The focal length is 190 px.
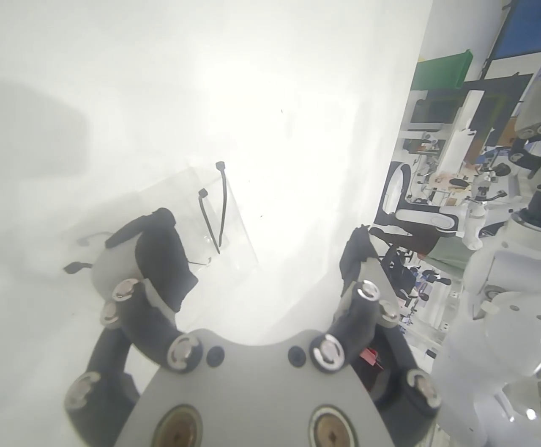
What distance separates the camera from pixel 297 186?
0.829ft

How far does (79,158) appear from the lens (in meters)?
0.11

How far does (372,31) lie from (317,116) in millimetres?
146

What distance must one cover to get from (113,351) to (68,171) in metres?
0.10

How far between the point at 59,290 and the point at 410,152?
3.47 meters

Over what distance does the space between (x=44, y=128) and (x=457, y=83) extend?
2.31m

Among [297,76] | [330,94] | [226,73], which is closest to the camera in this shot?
[226,73]

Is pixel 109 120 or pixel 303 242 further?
pixel 303 242

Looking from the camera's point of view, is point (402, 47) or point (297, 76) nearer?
point (297, 76)

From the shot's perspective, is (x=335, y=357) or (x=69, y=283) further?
(x=69, y=283)

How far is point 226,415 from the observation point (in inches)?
1.87

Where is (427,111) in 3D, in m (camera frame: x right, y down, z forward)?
(1.976, -1.307, 2.224)

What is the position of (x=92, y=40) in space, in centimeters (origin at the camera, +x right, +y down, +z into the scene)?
(-8.6, -9.3, 9.6)

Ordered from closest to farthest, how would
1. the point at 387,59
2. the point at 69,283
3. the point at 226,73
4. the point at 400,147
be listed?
the point at 69,283 → the point at 226,73 → the point at 387,59 → the point at 400,147

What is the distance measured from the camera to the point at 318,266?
1.280ft

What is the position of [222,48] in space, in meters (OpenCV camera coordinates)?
(-0.028, -0.127, 0.138)

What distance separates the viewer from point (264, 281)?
27.3cm

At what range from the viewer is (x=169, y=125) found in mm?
131

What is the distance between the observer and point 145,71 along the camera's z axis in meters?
0.11

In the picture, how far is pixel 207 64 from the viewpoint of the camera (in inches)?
5.29

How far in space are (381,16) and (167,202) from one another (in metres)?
0.36

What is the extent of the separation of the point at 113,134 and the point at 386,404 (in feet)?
0.58

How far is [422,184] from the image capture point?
396.6cm
